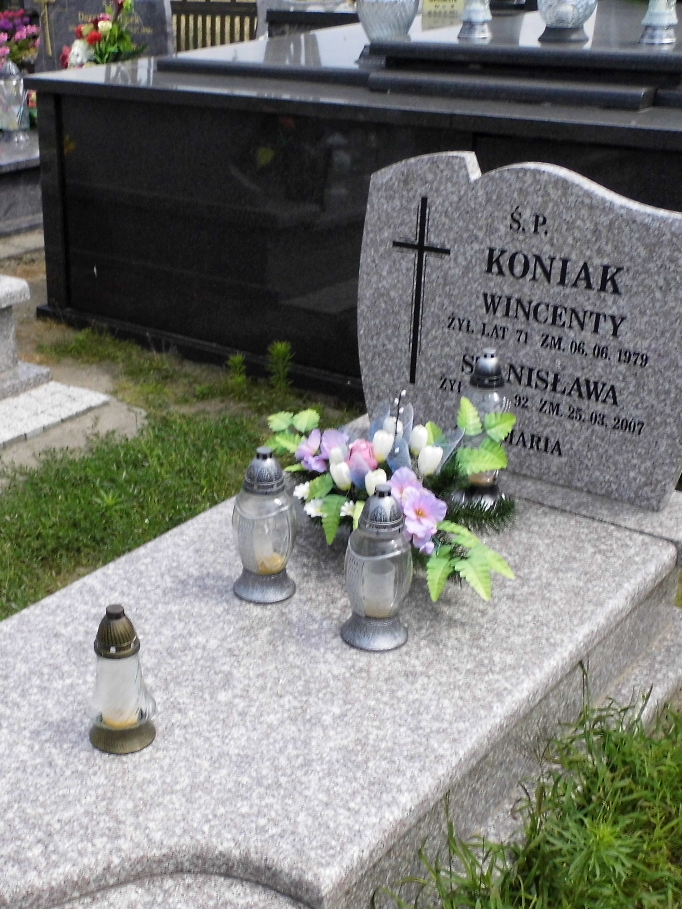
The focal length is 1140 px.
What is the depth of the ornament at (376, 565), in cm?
209.4
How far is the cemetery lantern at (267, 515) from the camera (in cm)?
224.7
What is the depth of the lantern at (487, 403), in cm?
243.3
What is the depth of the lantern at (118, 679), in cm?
183.6
